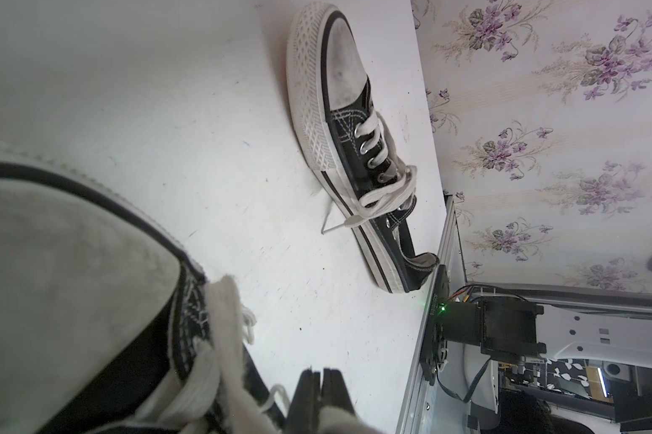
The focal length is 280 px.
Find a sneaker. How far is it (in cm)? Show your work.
Position in the image: (359, 168)
Edge pixels: (316, 2), (394, 292)
Span in pixels = sqrt((394 - 316)**2 + (292 - 2)**2) = 300 px
Actual span ~ 23.4 cm
Depth = focal length * actual span / span in pixels = 280 * 23.4 / 300 = 21.8 cm
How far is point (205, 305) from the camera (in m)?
0.091
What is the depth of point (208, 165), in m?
0.136
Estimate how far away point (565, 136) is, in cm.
55.0
